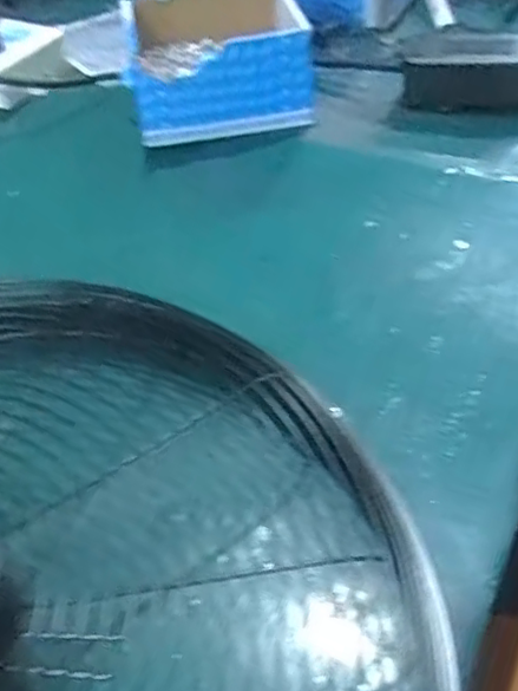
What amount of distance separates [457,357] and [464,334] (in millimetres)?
23

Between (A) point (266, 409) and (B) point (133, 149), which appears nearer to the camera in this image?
(A) point (266, 409)

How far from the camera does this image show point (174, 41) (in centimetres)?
64.2

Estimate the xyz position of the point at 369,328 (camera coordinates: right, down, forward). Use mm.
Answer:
(68, -9, 448)

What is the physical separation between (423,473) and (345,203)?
23.0 centimetres

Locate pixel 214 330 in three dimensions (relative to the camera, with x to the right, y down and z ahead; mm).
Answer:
(-24, -8, 387)

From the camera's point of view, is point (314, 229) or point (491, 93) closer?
point (314, 229)

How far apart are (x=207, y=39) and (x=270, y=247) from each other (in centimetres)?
23.0

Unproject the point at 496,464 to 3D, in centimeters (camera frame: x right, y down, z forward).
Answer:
(12.2, 6.1, 36.7)

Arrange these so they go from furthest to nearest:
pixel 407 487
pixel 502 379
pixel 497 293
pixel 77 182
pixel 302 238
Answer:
1. pixel 77 182
2. pixel 302 238
3. pixel 497 293
4. pixel 502 379
5. pixel 407 487

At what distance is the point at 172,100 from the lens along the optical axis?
0.556m

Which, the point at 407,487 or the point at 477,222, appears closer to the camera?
the point at 407,487

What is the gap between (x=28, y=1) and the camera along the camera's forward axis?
821mm

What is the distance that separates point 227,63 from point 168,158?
0.080 m

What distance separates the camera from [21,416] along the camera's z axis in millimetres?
374

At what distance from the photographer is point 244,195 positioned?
0.551 meters

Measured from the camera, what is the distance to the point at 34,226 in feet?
1.809

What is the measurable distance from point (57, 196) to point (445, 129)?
30.4 centimetres

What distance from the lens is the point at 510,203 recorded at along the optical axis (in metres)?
0.516

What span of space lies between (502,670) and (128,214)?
41.3 cm

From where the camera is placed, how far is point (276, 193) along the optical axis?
546 mm

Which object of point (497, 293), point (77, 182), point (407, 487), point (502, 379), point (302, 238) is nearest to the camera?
point (407, 487)

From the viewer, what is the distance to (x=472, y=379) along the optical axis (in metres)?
0.405
